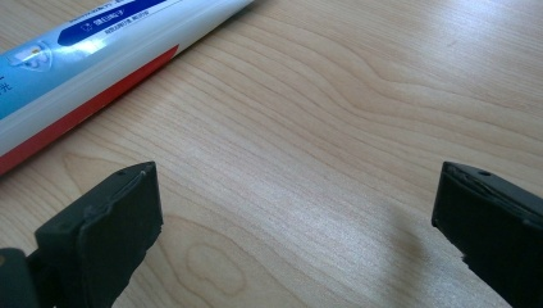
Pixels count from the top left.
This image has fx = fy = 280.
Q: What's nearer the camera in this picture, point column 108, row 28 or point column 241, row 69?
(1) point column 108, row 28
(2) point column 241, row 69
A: 1
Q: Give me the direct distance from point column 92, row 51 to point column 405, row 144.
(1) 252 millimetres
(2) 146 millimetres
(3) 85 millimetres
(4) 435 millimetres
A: 2
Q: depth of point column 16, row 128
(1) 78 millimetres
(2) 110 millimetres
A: 2
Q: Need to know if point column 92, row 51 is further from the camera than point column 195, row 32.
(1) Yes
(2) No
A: 2
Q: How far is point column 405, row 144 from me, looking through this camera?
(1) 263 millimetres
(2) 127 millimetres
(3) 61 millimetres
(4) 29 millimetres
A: 2
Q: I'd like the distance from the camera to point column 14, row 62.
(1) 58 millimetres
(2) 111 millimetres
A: 2
